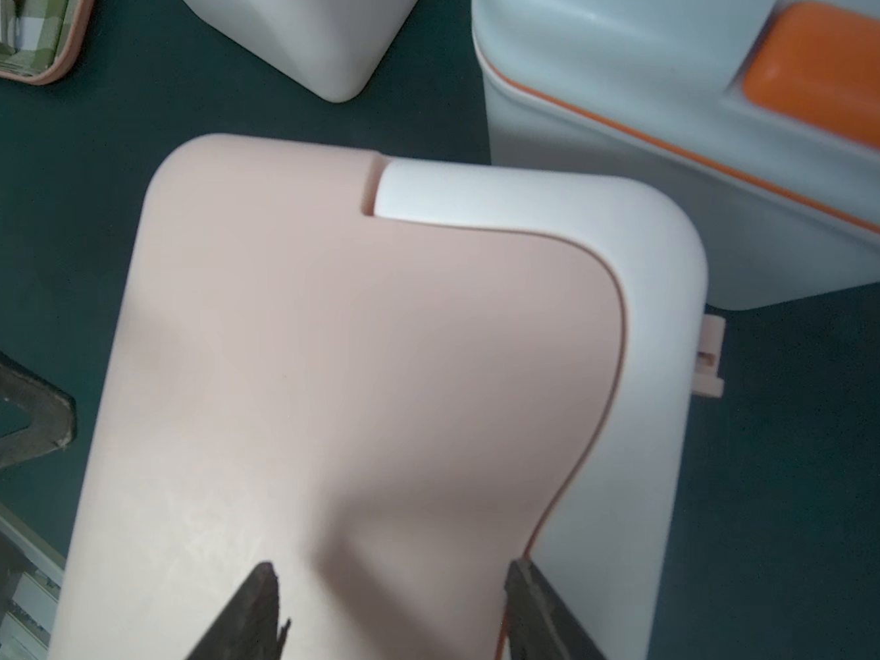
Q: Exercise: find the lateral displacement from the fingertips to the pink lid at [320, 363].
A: 0.017 m to the left
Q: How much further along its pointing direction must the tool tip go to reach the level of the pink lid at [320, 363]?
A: roughly 0.039 m
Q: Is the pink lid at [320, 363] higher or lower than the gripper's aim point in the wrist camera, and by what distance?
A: 0.030 m up
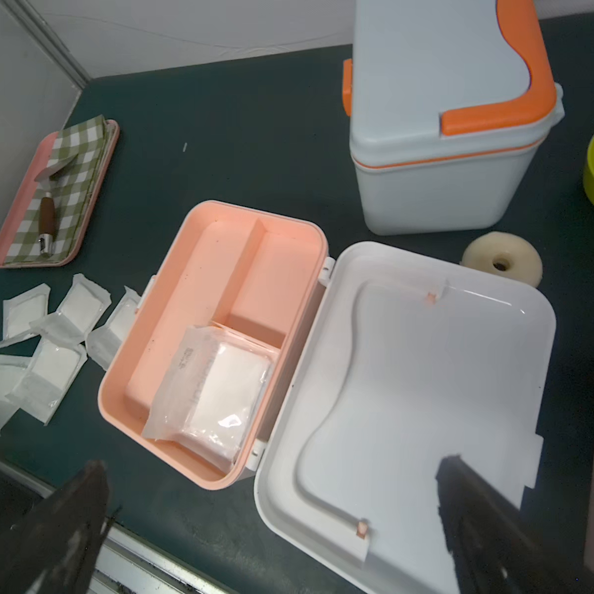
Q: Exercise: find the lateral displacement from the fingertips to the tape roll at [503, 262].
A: 0.241 m to the right
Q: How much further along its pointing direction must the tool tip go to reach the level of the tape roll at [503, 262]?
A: roughly 0.256 m
